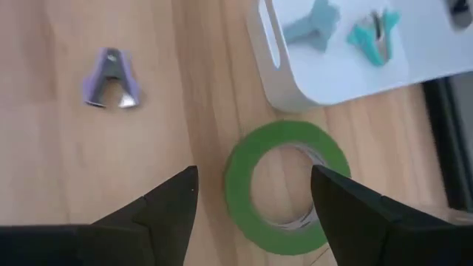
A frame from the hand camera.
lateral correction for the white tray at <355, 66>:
right
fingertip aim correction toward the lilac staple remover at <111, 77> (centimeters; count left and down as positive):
(+12.2, -2.8)
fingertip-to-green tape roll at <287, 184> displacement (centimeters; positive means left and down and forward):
(-4.3, +7.6, +11.4)
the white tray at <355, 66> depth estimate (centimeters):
26.3
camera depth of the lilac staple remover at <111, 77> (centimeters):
21.7
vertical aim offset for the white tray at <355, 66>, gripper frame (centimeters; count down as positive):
-3.4
